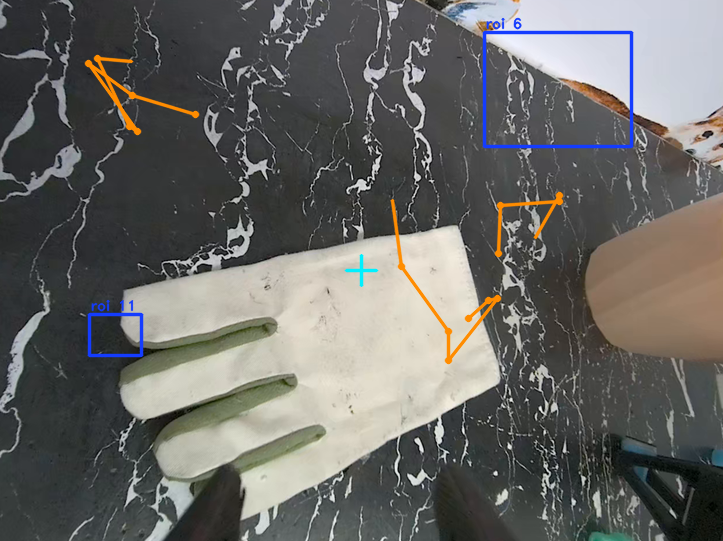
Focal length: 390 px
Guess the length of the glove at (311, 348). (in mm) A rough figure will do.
About 256 millimeters.

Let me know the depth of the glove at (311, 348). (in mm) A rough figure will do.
Around 254 millimeters.

